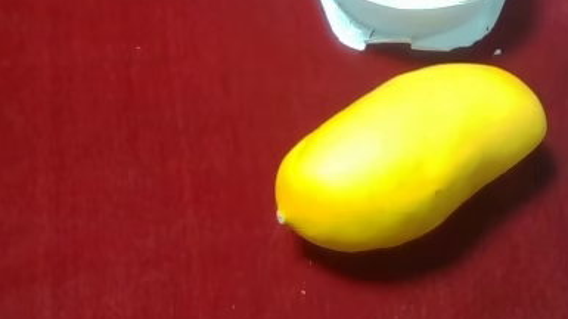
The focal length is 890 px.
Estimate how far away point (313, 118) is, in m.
0.413
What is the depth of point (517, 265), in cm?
37.5
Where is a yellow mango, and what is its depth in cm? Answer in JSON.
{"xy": [410, 154], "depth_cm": 34.2}
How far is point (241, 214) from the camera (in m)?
0.388
